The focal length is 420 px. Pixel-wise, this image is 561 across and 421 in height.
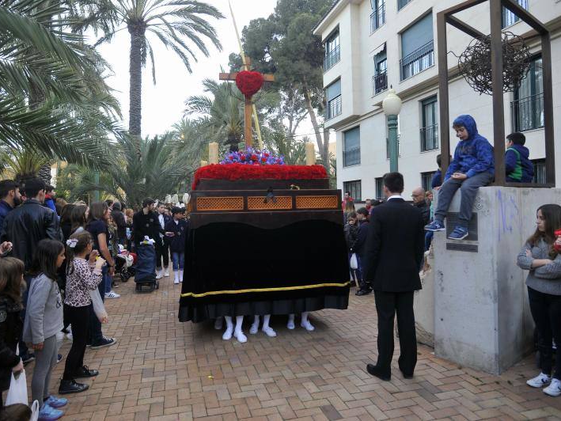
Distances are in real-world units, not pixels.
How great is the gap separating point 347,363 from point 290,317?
1.44 m

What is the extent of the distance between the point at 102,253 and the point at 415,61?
1482cm

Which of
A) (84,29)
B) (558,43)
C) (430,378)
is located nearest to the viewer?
(430,378)

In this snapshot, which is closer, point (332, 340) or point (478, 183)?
point (478, 183)

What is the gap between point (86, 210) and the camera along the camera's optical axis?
6.32 meters

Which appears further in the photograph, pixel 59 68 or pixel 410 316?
pixel 59 68

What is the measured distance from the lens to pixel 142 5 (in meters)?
15.1

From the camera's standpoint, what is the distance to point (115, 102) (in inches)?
603

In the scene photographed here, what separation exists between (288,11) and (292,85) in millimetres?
5669

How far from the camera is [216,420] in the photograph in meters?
3.48

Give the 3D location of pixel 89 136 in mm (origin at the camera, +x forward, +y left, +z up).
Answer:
(6467, 2964, 1145)

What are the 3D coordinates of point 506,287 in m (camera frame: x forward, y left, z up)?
(4.34, -2.31, -0.79)

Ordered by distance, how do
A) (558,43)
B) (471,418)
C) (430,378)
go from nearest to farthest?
(471,418) → (430,378) → (558,43)

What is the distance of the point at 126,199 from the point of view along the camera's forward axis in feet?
46.5

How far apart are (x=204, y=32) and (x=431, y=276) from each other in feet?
46.4

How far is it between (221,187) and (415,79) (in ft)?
42.8

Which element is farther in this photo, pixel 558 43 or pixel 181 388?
pixel 558 43

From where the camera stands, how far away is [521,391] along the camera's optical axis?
3.94 metres

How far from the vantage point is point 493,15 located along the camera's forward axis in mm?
4404

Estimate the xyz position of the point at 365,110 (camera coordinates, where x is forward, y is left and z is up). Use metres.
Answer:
(20.51, -4.10, 4.86)

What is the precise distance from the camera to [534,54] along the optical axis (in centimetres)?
1100

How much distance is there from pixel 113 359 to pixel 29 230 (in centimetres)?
176

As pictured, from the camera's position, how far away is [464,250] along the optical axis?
4461mm
